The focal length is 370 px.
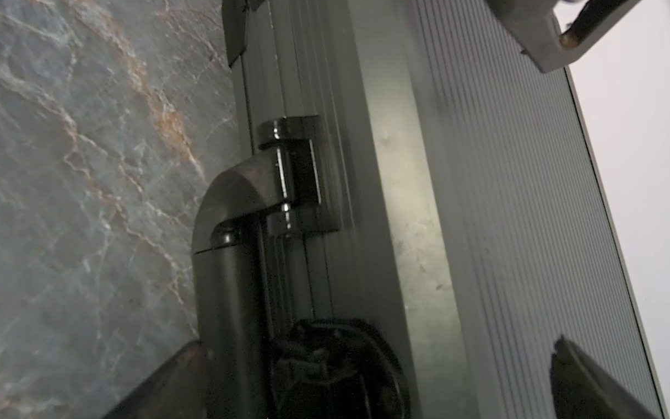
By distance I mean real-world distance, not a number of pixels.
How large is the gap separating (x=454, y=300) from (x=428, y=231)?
0.058ft

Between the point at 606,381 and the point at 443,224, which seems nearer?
the point at 606,381

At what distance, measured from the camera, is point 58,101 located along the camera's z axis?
137 millimetres

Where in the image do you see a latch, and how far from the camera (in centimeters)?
[337, 393], 10.8 centimeters

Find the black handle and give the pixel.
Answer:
[239, 291]

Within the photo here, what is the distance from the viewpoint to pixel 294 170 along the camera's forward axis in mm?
120

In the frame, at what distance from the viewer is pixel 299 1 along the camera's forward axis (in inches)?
4.83

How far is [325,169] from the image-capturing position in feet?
0.39

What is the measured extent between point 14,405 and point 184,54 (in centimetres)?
12.5

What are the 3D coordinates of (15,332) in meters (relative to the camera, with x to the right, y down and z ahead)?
(-0.093, 0.032, 0.125)

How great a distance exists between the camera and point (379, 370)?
10.4 centimetres

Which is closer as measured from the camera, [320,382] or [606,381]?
[606,381]

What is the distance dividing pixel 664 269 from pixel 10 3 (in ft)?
2.03

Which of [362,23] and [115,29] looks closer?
[362,23]

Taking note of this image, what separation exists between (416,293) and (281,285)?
0.06 metres

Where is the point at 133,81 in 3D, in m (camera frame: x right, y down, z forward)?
(-0.080, -0.048, 0.152)

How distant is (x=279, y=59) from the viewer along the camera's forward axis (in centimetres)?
13.5

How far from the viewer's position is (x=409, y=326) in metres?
0.10

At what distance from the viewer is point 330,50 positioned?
0.11m
